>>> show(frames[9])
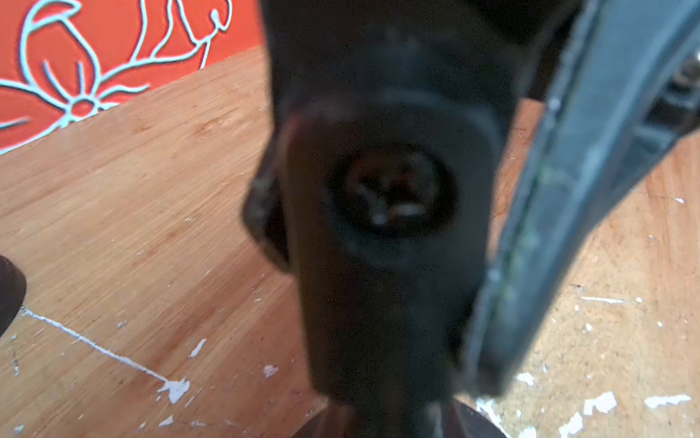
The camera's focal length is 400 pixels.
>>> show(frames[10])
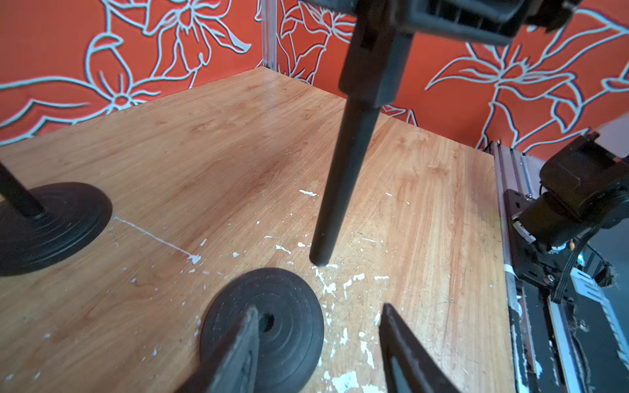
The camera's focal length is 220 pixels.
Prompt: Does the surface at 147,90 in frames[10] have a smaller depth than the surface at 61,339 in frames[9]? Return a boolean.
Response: false

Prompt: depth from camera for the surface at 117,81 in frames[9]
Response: 51.9 centimetres

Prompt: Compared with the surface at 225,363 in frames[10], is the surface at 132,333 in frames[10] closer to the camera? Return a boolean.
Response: false

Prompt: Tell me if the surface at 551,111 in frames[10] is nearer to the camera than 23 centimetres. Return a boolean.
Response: false

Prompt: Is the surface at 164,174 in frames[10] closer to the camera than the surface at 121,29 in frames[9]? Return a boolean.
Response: true

